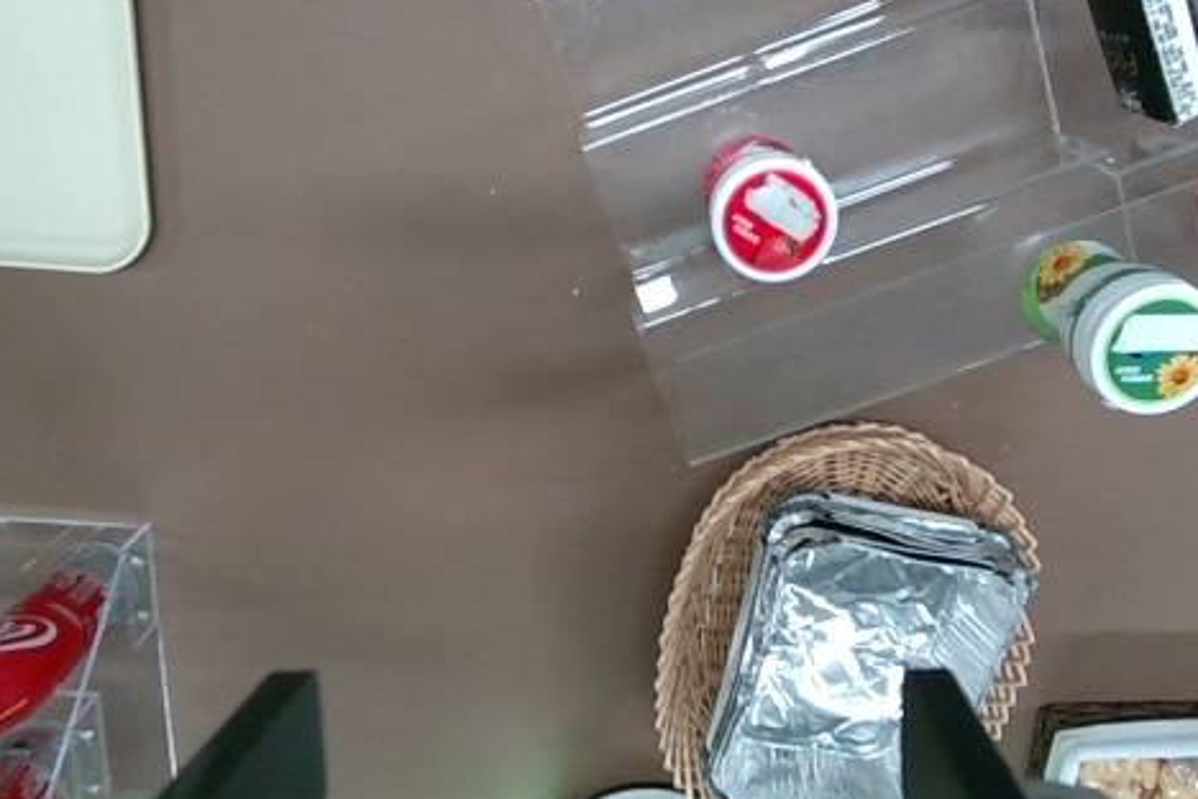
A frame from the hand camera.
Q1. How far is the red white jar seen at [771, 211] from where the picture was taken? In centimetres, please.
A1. approximately 41.5 cm

